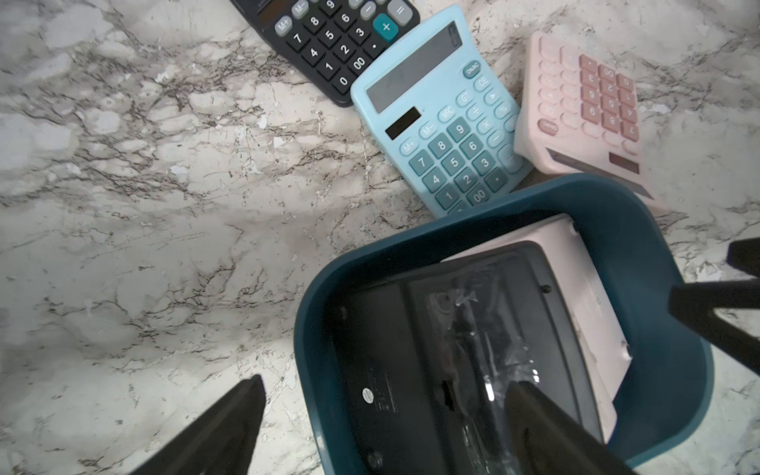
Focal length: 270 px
- To reach the black calculator at 331,37, which vertical direction in the picture must the keys-up blue calculator at 439,111 travel?
- Up.
- Does the hand show up to the left of the black calculator at 331,37 in the frame? Yes or no?
- No.
- With respect to the black calculator at 331,37, what is the relative position of the pink calculator at 576,132 along the camera's left/right, up/down and forward/back axes?
- Right 204 millimeters, then down 86 millimeters, then back 17 millimeters.
- For a robot that picked up the keys-up blue calculator at 439,111, which way would it carry it to reach the pink calculator at 576,132, left or right in the frame?
- Right.
- Would 100 millimeters of travel straight ahead put the fingertips short of the keys-up blue calculator at 439,111? Yes or no?
- Yes.
